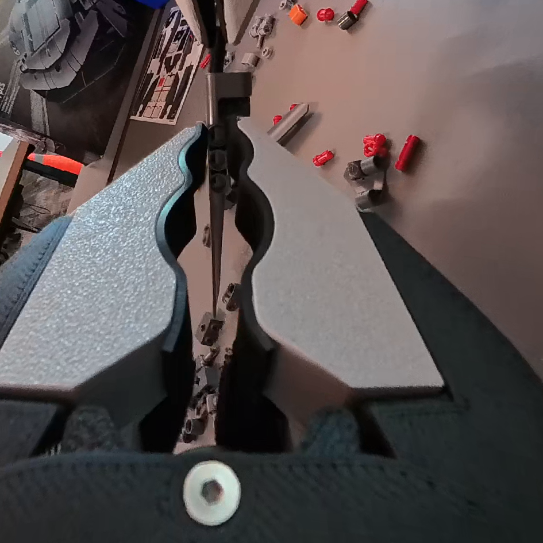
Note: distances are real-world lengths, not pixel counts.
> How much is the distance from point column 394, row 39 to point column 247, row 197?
168 mm
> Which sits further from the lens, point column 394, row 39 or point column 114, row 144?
point column 114, row 144
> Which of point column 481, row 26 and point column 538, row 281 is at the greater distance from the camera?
point column 481, row 26
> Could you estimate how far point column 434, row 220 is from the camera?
185 mm
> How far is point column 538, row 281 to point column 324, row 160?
112 mm
